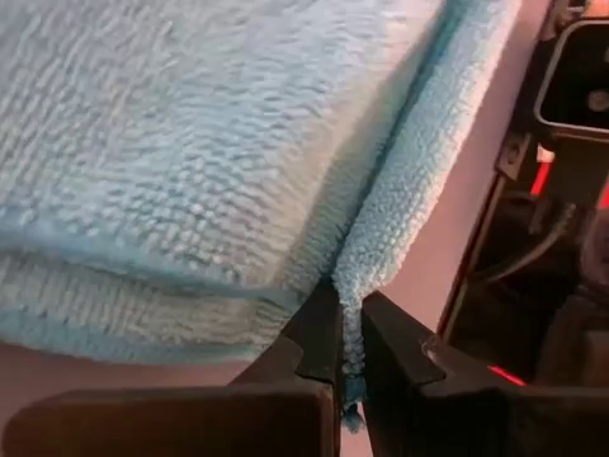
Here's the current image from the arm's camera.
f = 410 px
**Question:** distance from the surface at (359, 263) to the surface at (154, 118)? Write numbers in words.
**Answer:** Fifty-eight millimetres

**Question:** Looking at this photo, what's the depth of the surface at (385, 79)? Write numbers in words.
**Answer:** One hundred ten millimetres

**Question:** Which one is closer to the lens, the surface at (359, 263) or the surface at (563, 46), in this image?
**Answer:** The surface at (359, 263)

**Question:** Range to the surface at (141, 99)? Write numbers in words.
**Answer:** Seventy-nine millimetres

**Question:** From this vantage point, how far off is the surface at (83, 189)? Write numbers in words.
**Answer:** Seventy-four millimetres

